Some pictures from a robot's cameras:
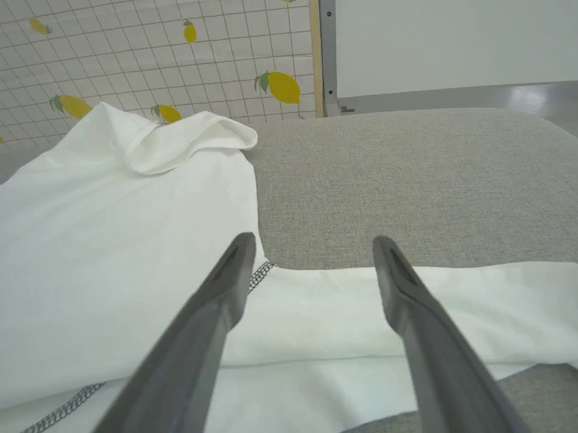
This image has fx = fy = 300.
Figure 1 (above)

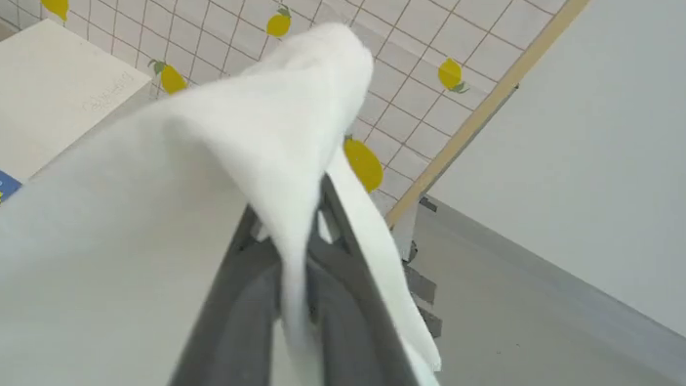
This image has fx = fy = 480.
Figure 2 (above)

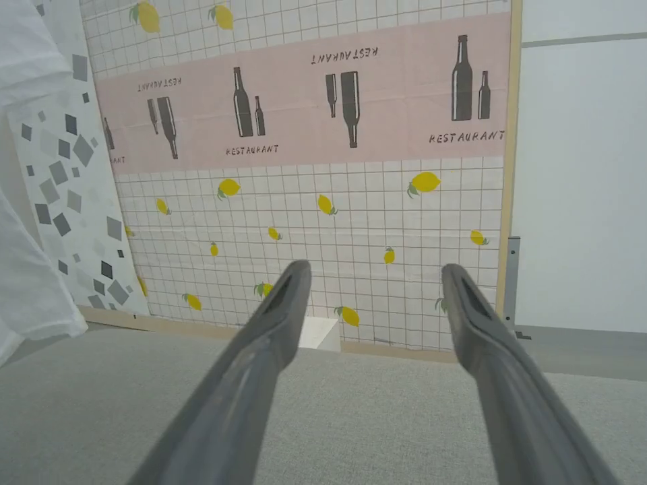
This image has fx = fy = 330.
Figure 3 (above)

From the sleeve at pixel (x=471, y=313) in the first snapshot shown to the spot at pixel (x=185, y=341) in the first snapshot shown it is 15.8 cm.
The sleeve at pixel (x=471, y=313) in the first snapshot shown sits 16.0 cm from the camera.
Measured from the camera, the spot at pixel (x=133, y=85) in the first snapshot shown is 79.6 cm away.
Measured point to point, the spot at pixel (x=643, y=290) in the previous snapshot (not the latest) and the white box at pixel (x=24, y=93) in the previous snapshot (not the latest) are 113.0 cm apart.
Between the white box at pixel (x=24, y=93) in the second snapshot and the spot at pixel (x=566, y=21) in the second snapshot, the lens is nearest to the spot at pixel (x=566, y=21) in the second snapshot.
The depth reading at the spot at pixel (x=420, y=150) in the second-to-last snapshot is 70.7 cm.
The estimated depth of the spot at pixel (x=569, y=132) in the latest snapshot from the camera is 79.1 cm.
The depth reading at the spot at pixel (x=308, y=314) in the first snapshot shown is 16.8 cm.
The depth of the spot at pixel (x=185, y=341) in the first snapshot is 6.6 cm.
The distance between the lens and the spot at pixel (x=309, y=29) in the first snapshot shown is 68.2 cm.
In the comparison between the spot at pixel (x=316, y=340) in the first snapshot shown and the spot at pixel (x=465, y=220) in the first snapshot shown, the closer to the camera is the spot at pixel (x=316, y=340) in the first snapshot shown.
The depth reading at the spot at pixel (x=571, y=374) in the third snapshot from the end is 14.2 cm.
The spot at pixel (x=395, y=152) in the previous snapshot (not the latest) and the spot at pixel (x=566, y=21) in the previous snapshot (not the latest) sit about 27.7 cm from each other.
